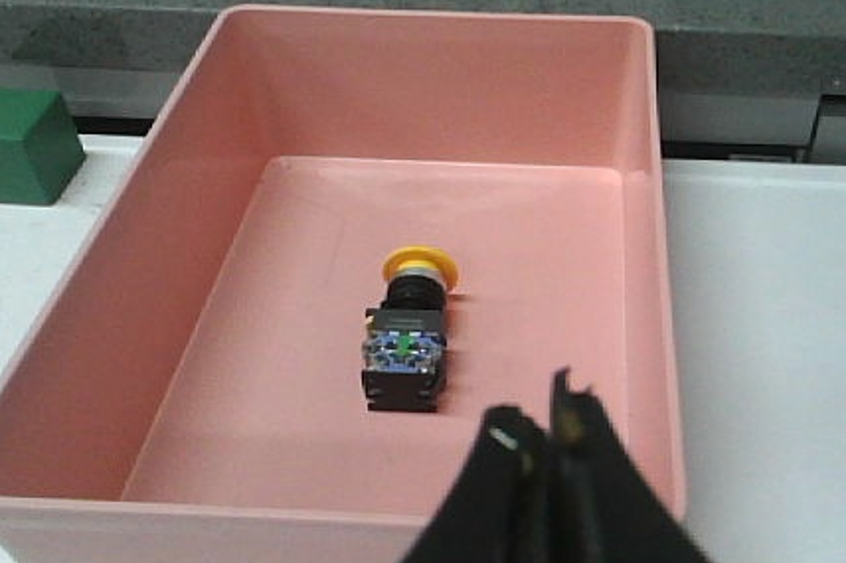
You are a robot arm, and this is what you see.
Looking at this frame, should the TCP go left to align with the pink bin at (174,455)? (Y/N) Answer: Y
how far do I still have to push forward to be even with the yellow cap
A rough figure will do. Answer in a sentence. Answer: The axial distance from the jaws to the yellow cap is 350 millimetres.
What's the distance from my viewpoint to the pink bin? A rough figure will do. Answer in a sentence. Answer: The estimated depth of the pink bin from the camera is 438 millimetres.
To get my fingers lined up with the yellow cap, which way and how far do I move sideways? A rough figure will do. Answer in a sentence. Answer: The left/right gap between the gripper fingers and the yellow cap measures 66 millimetres left.
